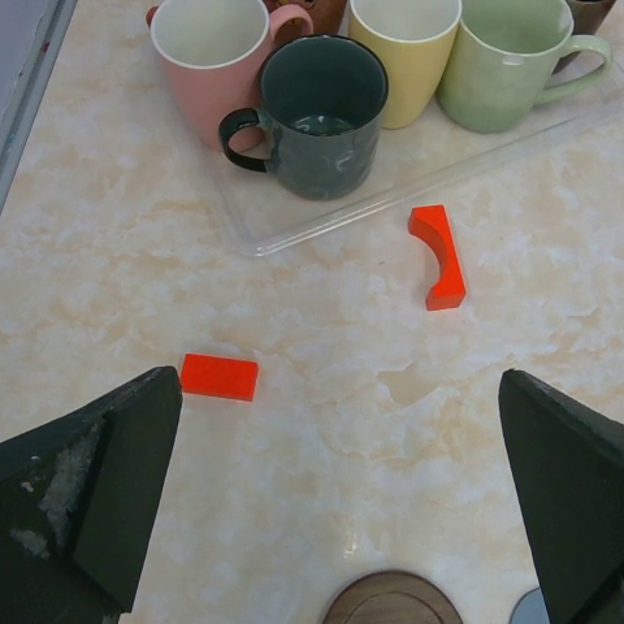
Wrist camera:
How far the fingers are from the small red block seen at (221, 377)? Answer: 247 mm
